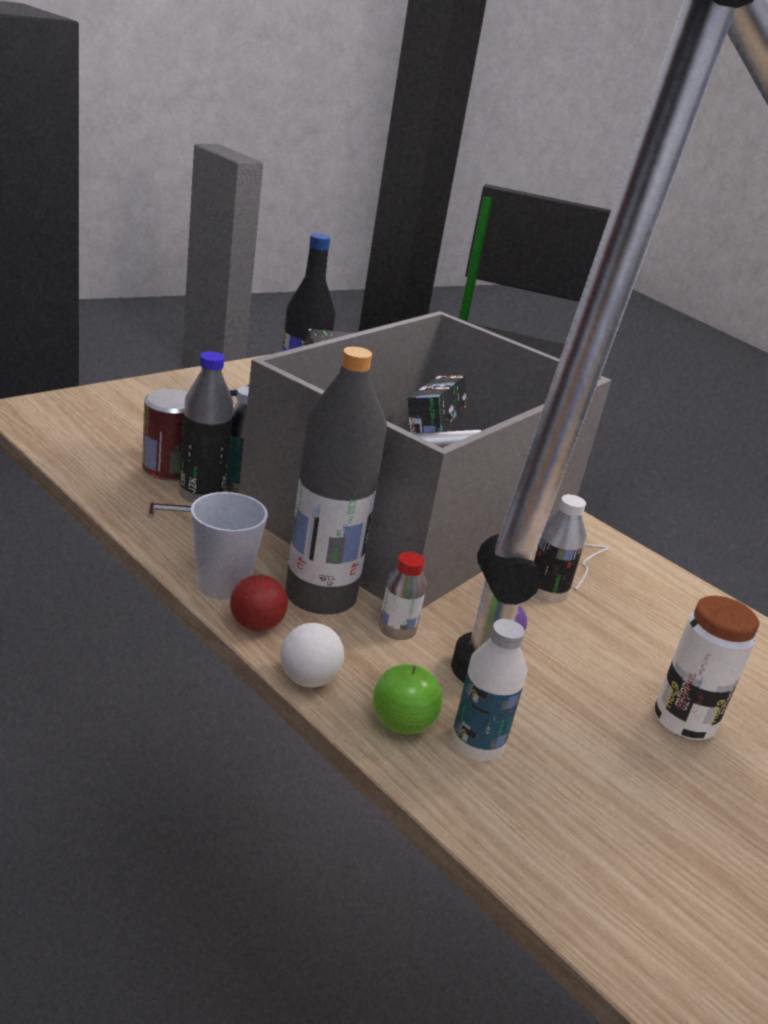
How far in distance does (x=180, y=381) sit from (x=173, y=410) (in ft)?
1.204

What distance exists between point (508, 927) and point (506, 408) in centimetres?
81.0

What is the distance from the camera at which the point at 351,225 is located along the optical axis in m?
4.287

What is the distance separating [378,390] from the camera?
1.424m

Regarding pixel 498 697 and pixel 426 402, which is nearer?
pixel 498 697

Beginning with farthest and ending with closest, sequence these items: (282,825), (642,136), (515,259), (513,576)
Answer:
(515,259)
(282,825)
(513,576)
(642,136)

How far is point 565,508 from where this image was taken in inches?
46.43

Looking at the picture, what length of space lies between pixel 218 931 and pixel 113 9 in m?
3.102

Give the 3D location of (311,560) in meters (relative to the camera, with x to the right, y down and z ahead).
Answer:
(-0.083, 0.055, 1.098)

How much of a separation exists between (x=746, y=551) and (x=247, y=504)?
6.937 feet

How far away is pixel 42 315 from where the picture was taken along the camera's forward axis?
8.820 ft

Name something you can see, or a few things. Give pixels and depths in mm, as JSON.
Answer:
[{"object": "cup", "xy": [225, 547], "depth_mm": 1077}, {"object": "box", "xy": [437, 404], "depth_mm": 1203}]

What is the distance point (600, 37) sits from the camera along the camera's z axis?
4499 millimetres

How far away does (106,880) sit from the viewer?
5.062 ft

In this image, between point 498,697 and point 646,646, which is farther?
point 646,646

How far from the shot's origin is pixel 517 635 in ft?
2.976

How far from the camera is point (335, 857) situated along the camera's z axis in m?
1.653

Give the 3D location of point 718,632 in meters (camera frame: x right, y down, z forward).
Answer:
(0.337, 0.121, 0.970)
